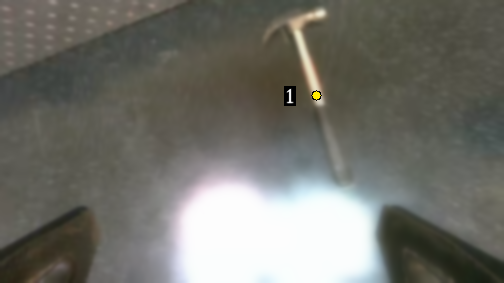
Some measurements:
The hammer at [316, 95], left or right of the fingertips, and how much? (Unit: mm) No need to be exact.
77 mm to the right.

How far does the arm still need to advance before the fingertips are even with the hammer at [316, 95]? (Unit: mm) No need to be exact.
217 mm.

